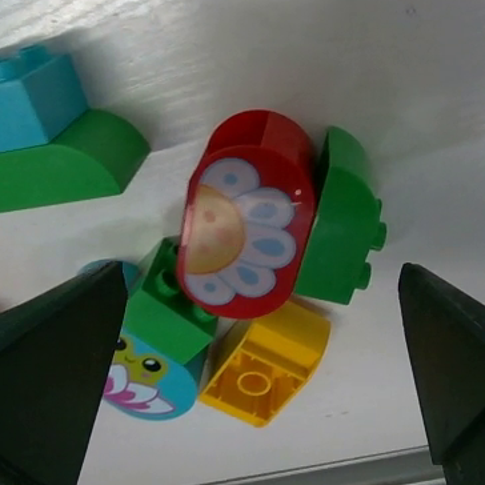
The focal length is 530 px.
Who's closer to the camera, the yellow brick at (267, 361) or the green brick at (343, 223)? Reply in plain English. The green brick is in front.
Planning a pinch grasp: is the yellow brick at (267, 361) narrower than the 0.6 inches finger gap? No
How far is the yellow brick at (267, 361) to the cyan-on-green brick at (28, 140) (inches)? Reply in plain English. It's about 4.4 inches.
